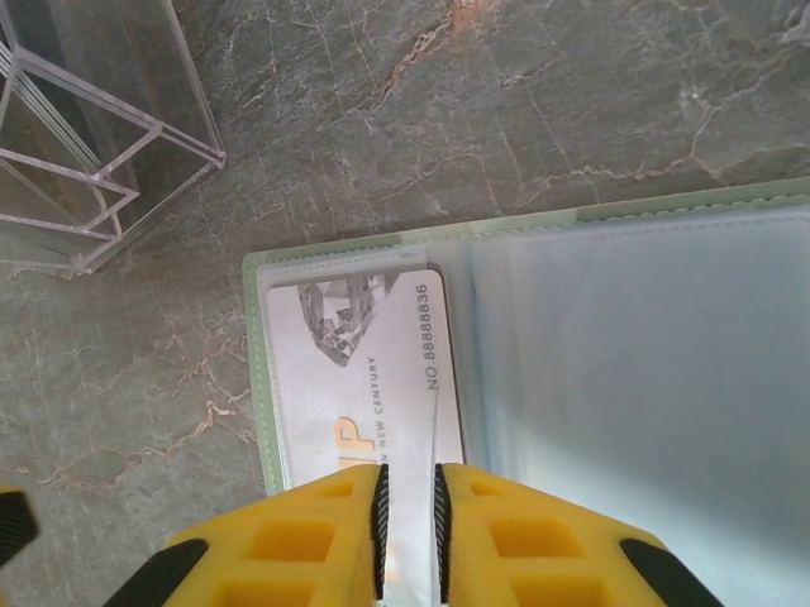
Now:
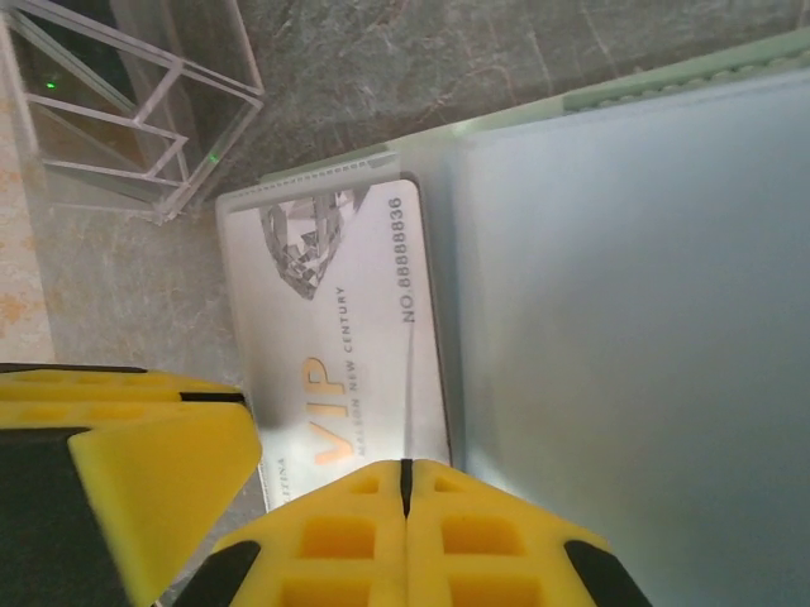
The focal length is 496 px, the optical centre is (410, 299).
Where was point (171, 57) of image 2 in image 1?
[151, 120]
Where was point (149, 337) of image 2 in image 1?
[40, 402]
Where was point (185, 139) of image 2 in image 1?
[136, 195]
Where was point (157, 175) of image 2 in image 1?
[92, 228]
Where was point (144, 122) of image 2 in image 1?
[104, 178]
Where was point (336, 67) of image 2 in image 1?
[312, 140]
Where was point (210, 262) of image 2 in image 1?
[142, 317]
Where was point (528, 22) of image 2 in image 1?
[499, 124]
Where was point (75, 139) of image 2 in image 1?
[21, 191]
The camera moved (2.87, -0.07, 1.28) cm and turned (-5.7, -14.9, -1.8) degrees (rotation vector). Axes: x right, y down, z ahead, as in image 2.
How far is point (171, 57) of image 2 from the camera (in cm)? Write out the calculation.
Match in image 1: (151, 120)
Lens distortion: small
With the camera's turn undone = (151, 120) rotated by (5.7, 14.9, 1.8) degrees = (298, 76)
Shift in x = 298 - 171 = 127 px
Pixels from centre = 298 - 410 = -112 px
Depth = (focal length · move right - pixels from centre · move ahead) / shift = (496 · 2.87 - (-112) · 1.28) / 127 = (1423.52 - (-143.36)) / 127 = 1566.88 / 127 = 12.3 cm
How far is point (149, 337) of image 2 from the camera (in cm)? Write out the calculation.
Match in image 1: (40, 402)
Lens distortion: small
With the camera's turn undone = (40, 402) rotated by (5.7, 14.9, 1.8) degrees = (213, 333)
Shift in x = 213 - 149 = 64 px
Pixels from centre = 213 - 410 = -197 px
Depth = (focal length · move right - pixels from centre · move ahead) / shift = (496 · 2.87 - (-197) · 1.28) / 64 = (1423.52 - (-252.16)) / 64 = 1675.68 / 64 = 26.2 cm
